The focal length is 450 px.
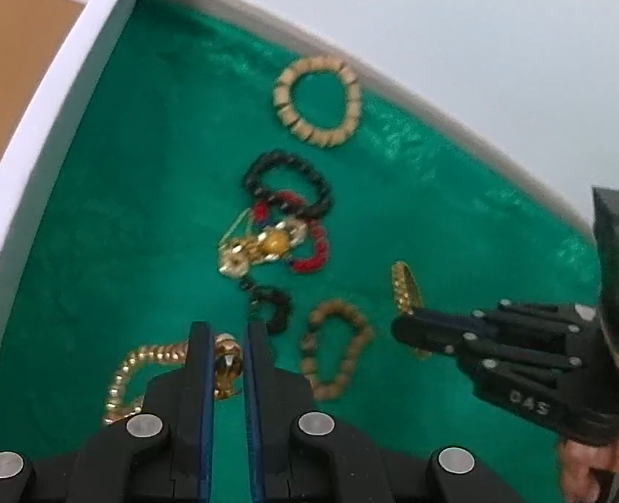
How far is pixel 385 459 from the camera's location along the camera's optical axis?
0.247 ft

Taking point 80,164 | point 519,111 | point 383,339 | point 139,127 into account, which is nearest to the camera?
point 80,164

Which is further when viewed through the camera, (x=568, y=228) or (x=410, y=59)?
(x=568, y=228)

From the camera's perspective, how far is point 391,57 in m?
0.423

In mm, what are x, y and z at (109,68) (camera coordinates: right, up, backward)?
(-157, 148, -318)

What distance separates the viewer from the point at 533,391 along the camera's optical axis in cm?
18.3

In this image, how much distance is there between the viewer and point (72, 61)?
0.628 feet

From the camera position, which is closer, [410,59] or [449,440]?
[449,440]

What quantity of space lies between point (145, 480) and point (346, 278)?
0.310 meters

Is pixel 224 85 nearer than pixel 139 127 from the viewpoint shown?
No

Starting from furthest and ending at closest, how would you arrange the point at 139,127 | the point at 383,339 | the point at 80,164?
the point at 383,339 → the point at 139,127 → the point at 80,164

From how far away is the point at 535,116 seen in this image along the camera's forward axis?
471 millimetres

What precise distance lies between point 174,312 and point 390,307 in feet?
0.616

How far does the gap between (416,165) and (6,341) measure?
411 millimetres

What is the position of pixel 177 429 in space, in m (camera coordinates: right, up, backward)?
(-0.022, -0.032, -0.074)

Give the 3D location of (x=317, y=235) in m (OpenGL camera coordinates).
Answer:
(0.006, 0.013, -0.365)

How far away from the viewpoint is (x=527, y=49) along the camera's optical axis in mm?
396

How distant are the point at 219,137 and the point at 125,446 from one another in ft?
1.037

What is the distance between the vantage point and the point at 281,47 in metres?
0.399

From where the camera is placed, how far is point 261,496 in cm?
6.6

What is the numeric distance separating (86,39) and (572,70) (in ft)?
1.539

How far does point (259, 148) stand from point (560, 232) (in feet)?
1.555

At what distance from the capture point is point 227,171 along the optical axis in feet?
1.130
